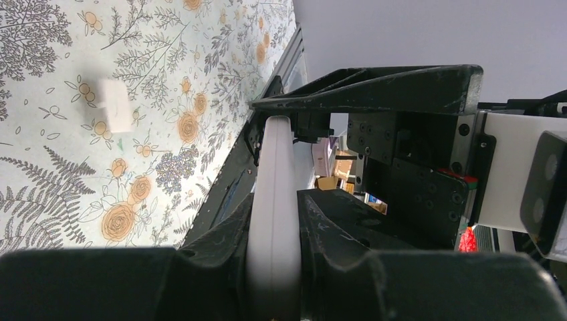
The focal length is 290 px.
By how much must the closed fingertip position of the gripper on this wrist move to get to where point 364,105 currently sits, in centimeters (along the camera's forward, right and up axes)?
(0.5, 4.5, 5.0)

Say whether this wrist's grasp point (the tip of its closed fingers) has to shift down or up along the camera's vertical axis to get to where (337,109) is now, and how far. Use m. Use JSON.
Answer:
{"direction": "up", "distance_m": 0.049}

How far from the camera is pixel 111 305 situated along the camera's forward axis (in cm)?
3.0

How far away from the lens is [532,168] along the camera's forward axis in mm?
136

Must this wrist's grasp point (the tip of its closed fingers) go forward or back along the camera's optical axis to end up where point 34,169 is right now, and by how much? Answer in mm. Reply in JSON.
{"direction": "forward", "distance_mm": 70}

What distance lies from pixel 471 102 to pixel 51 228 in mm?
307

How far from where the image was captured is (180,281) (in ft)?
0.138

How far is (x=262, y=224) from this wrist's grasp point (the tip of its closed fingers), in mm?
59

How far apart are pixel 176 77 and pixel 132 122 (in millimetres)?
88

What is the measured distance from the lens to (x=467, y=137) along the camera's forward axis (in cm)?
14.6

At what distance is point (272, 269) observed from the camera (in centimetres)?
7.8

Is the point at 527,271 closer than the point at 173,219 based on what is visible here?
Yes

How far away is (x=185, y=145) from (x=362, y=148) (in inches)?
10.15

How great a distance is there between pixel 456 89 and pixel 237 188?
44.8cm

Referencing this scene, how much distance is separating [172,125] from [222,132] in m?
0.118

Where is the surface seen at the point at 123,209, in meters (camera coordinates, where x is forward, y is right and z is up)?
(0.301, -0.170, -0.049)

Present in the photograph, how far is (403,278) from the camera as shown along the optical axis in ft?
0.114

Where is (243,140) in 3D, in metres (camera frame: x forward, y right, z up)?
(0.542, -0.077, 0.043)

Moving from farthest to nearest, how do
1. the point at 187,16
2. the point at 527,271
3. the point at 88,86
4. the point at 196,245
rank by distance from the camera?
the point at 187,16 → the point at 88,86 → the point at 196,245 → the point at 527,271

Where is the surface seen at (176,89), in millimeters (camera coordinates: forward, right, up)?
(355, -135, 92)

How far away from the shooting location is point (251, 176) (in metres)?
0.587

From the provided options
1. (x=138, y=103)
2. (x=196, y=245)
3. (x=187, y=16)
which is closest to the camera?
(x=196, y=245)

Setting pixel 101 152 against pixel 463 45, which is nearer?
pixel 101 152

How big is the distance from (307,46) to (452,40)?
364 millimetres

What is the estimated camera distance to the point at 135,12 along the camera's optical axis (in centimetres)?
28.7

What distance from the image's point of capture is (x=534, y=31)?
0.628 metres
